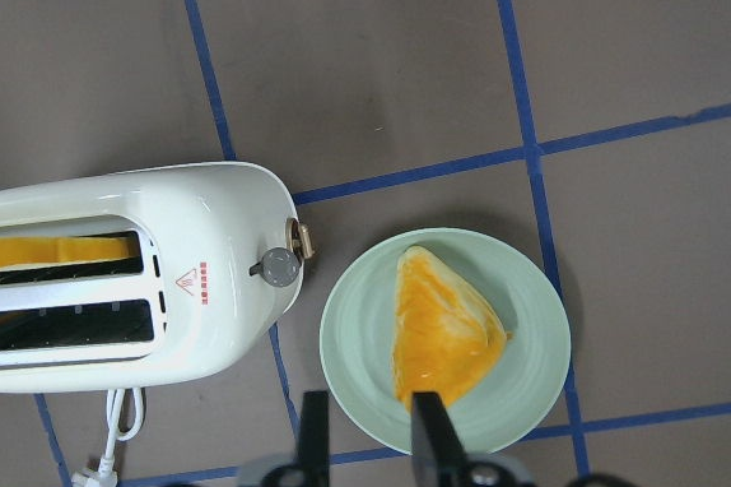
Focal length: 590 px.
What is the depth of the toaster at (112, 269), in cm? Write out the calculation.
True span ~ 13.0 cm
Edge pixels: (101, 176), (127, 387)
Span in the image = sqrt((127 - 101)**2 + (387 - 176)**2) = 213 px
Depth = focal length * true span / span in the image = 590 * 13.0 / 213 = 36.0 cm
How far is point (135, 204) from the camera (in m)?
0.34
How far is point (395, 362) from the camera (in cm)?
47.3
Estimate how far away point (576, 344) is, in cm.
49.0
